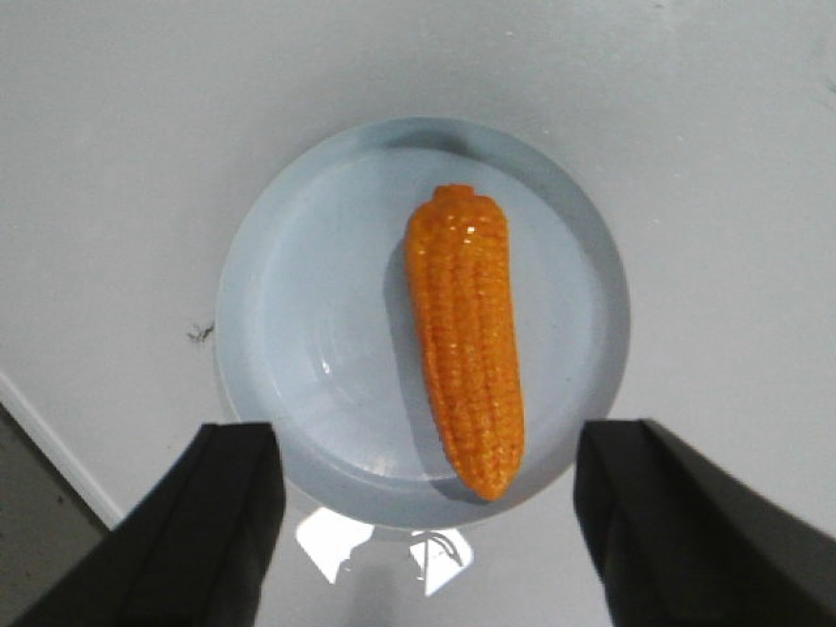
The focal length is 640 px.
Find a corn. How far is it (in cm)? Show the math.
Location: (457, 231)
Opposite edges: (451, 186), (478, 494)
Apparent size = √((478 − 451)² + (494 − 186)²) = 309 px
Actual size ≈ 13.1 cm
Distance = focal length × actual size / apparent size = 640 × 13.1 / 309 = 27.1 cm
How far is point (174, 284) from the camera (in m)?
0.307
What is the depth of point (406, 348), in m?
0.304
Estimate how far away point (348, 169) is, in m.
0.302
